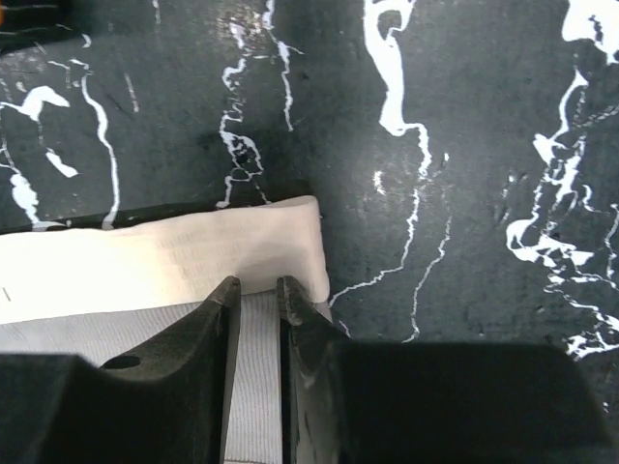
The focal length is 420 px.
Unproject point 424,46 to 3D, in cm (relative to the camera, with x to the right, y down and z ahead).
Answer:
(3.2, -5.2, 12.0)

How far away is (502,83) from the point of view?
124 mm

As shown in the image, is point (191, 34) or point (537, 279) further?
point (537, 279)

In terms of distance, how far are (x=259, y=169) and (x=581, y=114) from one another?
97 mm

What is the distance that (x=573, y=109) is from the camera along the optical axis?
128 millimetres

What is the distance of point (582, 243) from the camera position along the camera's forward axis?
146 millimetres

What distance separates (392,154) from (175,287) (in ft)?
0.297

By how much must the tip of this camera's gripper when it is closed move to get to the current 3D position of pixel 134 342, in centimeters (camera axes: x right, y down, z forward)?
(-5.3, 2.6, 1.8)

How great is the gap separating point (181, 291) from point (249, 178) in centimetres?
5.2

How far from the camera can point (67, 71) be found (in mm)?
122

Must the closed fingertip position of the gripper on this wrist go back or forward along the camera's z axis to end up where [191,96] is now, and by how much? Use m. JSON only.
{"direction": "back", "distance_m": 0.023}

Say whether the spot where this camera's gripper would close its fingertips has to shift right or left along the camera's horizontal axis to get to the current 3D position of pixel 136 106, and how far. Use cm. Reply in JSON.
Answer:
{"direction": "left", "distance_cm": 3.5}

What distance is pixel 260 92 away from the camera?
0.125 m

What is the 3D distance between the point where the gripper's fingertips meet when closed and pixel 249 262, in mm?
9

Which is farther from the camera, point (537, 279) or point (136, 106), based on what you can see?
point (537, 279)

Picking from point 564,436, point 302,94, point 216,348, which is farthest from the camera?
point 302,94

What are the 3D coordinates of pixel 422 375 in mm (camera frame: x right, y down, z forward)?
(9, 11, 34)

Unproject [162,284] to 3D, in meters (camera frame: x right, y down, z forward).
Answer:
(-0.055, 0.020, 0.153)

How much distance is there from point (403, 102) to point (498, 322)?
0.296 ft

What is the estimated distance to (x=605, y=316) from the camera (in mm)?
159

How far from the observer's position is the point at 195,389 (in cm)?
7.8

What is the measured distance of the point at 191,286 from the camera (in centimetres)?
15.3

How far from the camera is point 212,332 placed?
9.7 centimetres

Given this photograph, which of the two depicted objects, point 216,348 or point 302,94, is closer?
point 216,348

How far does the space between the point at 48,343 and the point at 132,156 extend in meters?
0.094

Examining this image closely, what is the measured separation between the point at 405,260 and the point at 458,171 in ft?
0.114

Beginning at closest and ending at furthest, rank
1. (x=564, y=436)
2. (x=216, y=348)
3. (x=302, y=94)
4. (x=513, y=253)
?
(x=564, y=436), (x=216, y=348), (x=302, y=94), (x=513, y=253)
